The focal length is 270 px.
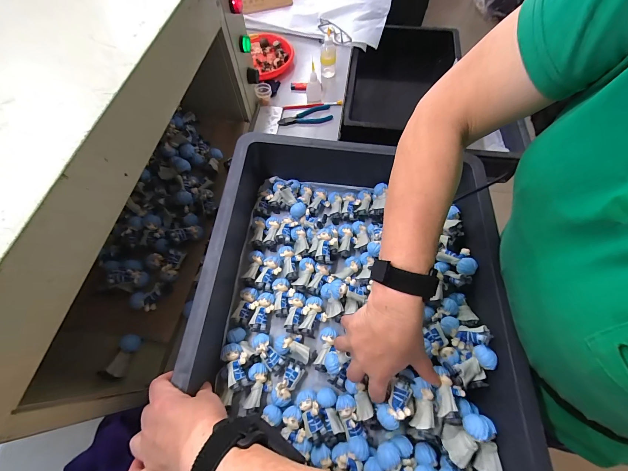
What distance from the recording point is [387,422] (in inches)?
12.28

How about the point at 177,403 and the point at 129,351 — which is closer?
the point at 177,403

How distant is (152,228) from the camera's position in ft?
1.531

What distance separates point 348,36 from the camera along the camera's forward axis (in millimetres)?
779

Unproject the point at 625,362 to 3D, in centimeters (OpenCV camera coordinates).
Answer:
(17.6, 7.1, 15.0)

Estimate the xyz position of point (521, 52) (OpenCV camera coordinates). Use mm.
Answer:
(158, -139, 203)

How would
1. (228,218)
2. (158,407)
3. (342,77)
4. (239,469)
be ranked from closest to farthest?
1. (239,469)
2. (158,407)
3. (228,218)
4. (342,77)

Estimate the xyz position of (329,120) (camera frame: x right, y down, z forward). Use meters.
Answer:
(0.038, -0.275, 0.637)

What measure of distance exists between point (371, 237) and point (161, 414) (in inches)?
14.99

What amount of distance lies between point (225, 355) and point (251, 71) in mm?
579

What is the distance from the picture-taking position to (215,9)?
1.406ft

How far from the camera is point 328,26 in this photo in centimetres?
79.0

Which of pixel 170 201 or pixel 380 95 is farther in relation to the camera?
pixel 380 95

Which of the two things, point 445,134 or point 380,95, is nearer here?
point 445,134

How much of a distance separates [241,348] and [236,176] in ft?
0.845

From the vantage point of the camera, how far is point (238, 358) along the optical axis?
0.372 metres

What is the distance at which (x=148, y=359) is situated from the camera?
40.4cm

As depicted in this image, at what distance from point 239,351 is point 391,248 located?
0.860 feet

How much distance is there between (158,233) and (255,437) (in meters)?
0.385

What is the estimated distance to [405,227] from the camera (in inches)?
10.60

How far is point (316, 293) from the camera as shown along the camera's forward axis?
435mm

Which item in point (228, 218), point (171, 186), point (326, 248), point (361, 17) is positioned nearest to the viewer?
point (228, 218)

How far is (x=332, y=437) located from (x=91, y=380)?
0.344 meters
